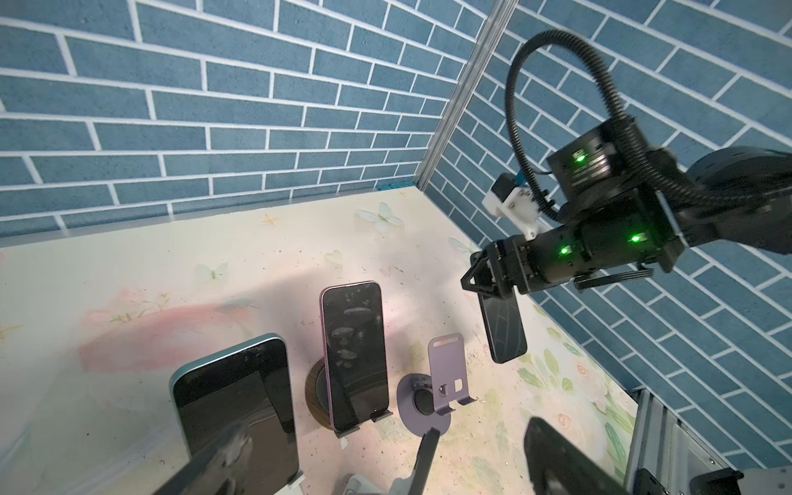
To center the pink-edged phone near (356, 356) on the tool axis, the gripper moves 1 in to the left and 5 in down.
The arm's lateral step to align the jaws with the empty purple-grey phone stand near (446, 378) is 3 in to the right.
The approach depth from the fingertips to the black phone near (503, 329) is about 10 in.
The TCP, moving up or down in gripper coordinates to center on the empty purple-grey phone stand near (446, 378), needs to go 7 in down.
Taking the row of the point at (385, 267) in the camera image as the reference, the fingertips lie below it.
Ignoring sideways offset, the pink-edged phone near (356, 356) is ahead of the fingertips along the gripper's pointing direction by 6 in.
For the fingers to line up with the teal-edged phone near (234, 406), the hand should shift 4 in to the left.
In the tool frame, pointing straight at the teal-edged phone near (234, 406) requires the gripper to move down.
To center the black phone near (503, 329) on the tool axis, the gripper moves 6 in to the right and 6 in down.
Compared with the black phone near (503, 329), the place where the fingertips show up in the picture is lower.
